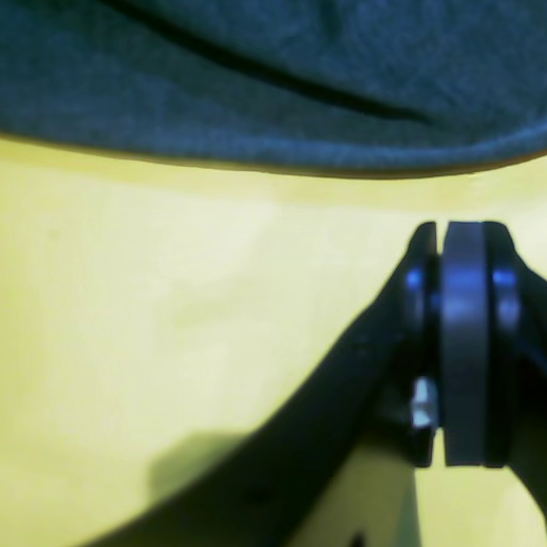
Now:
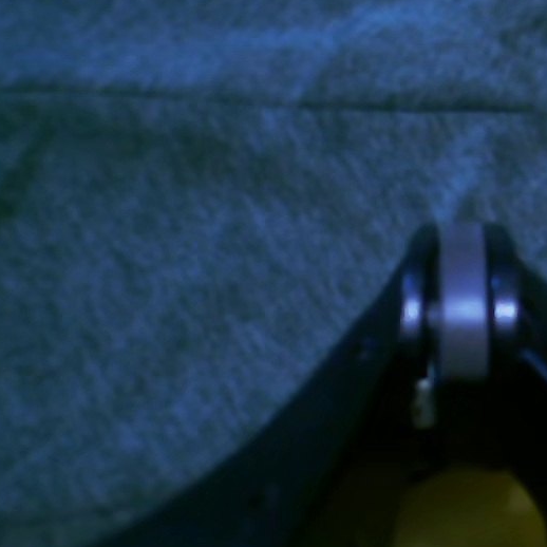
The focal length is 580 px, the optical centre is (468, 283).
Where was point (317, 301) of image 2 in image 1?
[534, 55]
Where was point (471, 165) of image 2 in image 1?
out of view
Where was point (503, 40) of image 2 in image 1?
out of view
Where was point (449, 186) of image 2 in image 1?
out of view
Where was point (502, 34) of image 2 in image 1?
out of view
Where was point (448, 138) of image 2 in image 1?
out of view
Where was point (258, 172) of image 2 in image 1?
out of view
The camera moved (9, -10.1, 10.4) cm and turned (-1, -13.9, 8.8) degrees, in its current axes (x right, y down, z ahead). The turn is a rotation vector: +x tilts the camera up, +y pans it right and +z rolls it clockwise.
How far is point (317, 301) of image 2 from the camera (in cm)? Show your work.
In image 1: (534, 55)
Lens distortion: small
Without the rotation = (534, 55) rotated by (1, 13.9, -8.8) degrees = (644, 12)
Parallax in x = 644 − 317 = 327 px
Pixels from centre = 644 − 468 = 176 px
Depth = (focal length × move right − pixels from centre × move ahead) ÷ parallax = (580 × 9 − 176 × 10.4) ÷ 327 = (5220 − 1830.4) ÷ 327 = 3389.6 ÷ 327 = 10.4 cm
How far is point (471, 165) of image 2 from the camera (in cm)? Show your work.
In image 1: out of view, so can't triangulate
Depth by eye ≈ 11.1 cm
